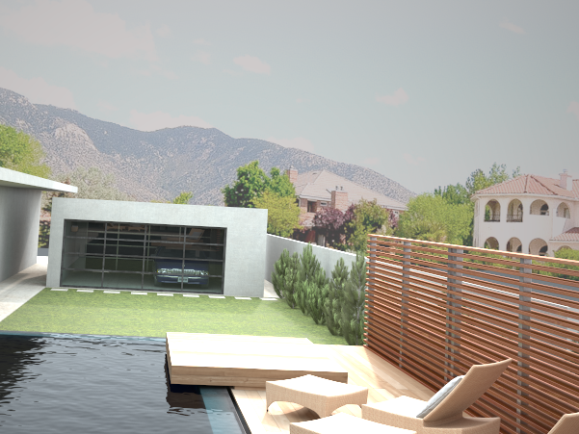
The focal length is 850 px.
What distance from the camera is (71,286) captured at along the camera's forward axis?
26399 mm

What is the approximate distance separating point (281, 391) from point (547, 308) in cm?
269

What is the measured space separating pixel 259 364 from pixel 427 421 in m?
2.83

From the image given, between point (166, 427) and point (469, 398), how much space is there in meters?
2.73

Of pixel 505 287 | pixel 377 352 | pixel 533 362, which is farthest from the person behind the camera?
pixel 377 352

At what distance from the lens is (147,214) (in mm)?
26645

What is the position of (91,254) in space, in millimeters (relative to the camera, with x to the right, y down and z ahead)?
(-6217, 1188, 26488)

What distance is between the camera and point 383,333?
12604 mm

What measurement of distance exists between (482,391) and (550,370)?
65cm

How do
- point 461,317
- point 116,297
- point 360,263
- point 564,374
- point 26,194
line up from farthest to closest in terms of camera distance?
point 26,194, point 116,297, point 360,263, point 461,317, point 564,374

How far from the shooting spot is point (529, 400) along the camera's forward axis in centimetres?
804

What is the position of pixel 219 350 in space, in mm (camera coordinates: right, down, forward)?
(-891, 1666, 10845)

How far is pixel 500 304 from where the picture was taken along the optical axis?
871cm

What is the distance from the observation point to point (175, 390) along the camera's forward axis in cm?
955

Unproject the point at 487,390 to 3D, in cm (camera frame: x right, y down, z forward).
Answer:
(196, 171, 893)

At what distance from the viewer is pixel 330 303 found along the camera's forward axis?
19494 mm

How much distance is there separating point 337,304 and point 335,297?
293 mm

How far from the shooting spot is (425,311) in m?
11.0

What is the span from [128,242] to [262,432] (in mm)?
19345

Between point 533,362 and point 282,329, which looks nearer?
point 533,362

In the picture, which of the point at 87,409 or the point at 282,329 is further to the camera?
the point at 282,329

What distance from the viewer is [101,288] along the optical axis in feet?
87.1
